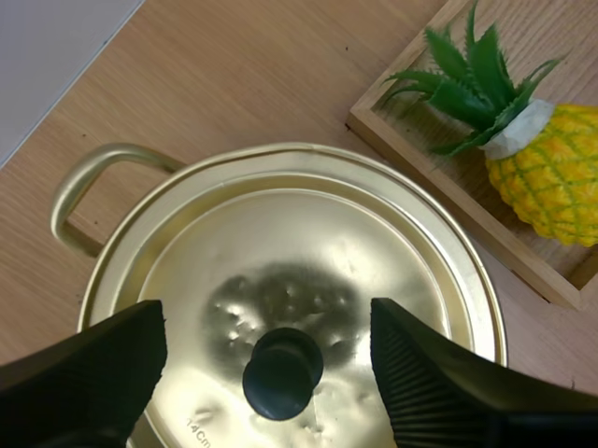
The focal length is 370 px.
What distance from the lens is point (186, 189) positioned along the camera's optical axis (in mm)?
144

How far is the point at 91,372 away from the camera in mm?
77

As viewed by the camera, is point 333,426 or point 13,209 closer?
point 333,426

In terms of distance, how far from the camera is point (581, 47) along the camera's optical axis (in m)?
0.205

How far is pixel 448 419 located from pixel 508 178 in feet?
0.452

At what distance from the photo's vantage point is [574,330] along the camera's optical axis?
21.0cm

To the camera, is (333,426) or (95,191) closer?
(333,426)

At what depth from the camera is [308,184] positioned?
14.7cm

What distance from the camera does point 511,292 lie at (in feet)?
0.696

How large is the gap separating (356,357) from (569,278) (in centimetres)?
14.0

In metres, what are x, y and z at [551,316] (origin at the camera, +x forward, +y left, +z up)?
(0.210, -0.145, -0.057)

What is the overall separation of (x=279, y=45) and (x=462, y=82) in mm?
115

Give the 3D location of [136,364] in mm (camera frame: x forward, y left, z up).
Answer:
(97, 45, -39)

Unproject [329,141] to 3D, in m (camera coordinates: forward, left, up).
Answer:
(0.219, -0.016, 0.047)

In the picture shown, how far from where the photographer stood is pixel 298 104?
8.69 inches

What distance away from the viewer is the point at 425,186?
0.200 meters

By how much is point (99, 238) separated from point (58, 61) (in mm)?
113

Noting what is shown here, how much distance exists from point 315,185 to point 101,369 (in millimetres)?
95

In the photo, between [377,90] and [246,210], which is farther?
[377,90]

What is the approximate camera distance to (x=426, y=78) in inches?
6.51

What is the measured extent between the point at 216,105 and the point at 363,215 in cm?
12.8
